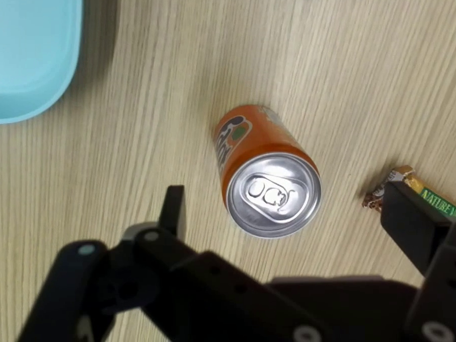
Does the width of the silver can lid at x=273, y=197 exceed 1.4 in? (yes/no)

yes

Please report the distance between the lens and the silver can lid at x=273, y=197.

0.203 m

